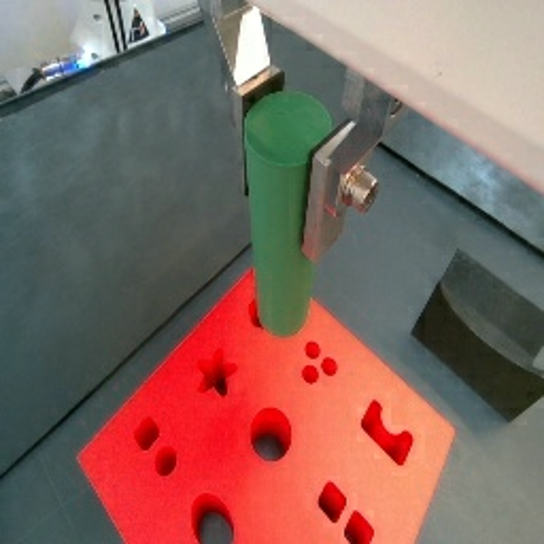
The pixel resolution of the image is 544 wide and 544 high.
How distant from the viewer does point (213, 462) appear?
10.65 inches

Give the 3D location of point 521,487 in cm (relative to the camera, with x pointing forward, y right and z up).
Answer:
(32.0, 24.8, -15.5)

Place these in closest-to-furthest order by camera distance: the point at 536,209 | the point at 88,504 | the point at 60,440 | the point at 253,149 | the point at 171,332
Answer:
the point at 253,149
the point at 88,504
the point at 60,440
the point at 171,332
the point at 536,209

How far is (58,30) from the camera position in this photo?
758 millimetres

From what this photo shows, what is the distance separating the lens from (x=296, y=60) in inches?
19.12

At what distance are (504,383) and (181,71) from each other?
1.429ft

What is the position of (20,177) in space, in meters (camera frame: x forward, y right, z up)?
(0.304, -0.227, 0.067)

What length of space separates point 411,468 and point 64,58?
2.180 ft

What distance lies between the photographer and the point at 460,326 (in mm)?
345

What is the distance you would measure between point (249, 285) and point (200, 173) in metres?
0.128

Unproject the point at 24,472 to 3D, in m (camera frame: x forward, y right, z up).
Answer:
(0.305, -0.223, -0.138)

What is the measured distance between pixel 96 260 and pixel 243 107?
10.77 inches

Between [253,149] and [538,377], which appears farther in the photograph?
[538,377]

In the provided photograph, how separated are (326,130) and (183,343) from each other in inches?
9.48

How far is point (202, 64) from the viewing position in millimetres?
406

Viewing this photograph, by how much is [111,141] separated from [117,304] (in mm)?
130

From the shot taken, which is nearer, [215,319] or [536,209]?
[215,319]

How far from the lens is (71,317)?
1.078ft

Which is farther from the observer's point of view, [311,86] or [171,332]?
[311,86]

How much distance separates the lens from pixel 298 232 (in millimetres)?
138

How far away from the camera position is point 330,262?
44.8 cm

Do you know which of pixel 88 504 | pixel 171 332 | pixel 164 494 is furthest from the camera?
pixel 171 332

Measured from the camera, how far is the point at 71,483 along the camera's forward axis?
303 millimetres
